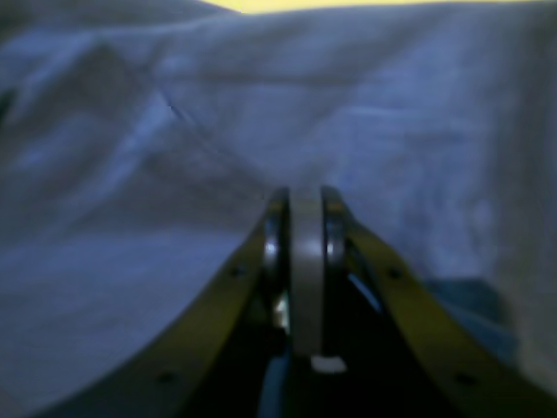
The spot at pixel (354,161) is farther from the camera than the spot at pixel (456,403) by 0.07 metres.
The camera is separated from the spot at pixel (184,187) by 0.13 metres.
Of the spot at pixel (518,316) and the spot at pixel (383,272), the one farther from the camera is the spot at pixel (518,316).
Of the two, the spot at pixel (352,90) and the spot at pixel (432,326), the farther is the spot at pixel (352,90).
